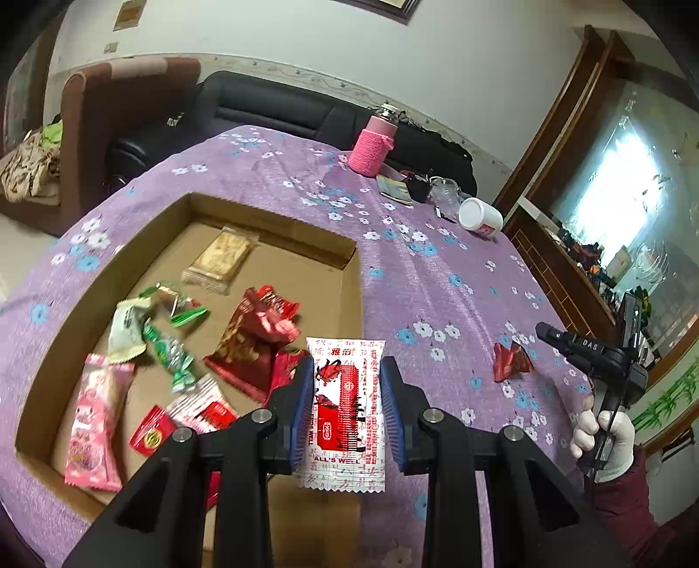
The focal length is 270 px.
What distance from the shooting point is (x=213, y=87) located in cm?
106.1

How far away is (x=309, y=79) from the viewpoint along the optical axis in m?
1.265

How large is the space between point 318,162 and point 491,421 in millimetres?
576

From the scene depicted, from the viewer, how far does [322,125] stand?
1.274 m

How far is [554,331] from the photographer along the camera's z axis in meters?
0.272

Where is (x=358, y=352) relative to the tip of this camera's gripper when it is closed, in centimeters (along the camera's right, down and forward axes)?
(0.5, -0.8, -1.1)

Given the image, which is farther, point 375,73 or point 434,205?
point 375,73

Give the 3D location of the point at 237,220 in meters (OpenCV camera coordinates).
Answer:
(-0.122, -0.081, 0.273)

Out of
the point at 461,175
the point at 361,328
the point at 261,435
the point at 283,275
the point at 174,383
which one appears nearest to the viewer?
the point at 261,435

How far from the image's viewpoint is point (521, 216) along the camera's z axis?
132.9cm

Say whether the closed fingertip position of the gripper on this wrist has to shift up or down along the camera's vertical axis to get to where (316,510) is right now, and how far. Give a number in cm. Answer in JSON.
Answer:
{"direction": "down", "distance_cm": 10.4}

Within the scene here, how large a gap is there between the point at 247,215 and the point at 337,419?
0.242 m

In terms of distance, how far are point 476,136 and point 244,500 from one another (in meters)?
2.068

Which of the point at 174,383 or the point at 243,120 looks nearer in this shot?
the point at 174,383

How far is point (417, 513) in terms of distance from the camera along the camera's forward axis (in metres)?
0.148

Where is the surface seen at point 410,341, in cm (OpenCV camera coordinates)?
(6.7, 5.0, 27.9)

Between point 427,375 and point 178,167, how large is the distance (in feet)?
1.467

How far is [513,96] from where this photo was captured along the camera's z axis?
1232 millimetres

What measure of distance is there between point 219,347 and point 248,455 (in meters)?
0.120

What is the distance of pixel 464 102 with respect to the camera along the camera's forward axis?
4.376ft

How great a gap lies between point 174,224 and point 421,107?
1.753m

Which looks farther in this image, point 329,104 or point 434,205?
point 329,104

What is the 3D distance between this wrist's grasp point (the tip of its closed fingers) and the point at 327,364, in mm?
19

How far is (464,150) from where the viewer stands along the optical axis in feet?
4.906

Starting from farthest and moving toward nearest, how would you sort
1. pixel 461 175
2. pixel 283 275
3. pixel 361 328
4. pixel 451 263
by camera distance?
1. pixel 461 175
2. pixel 451 263
3. pixel 283 275
4. pixel 361 328

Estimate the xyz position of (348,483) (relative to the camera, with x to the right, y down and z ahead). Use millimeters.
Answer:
(0, 75, 87)

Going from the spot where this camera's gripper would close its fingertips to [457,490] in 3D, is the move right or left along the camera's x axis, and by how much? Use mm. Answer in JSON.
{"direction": "right", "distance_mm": 25}
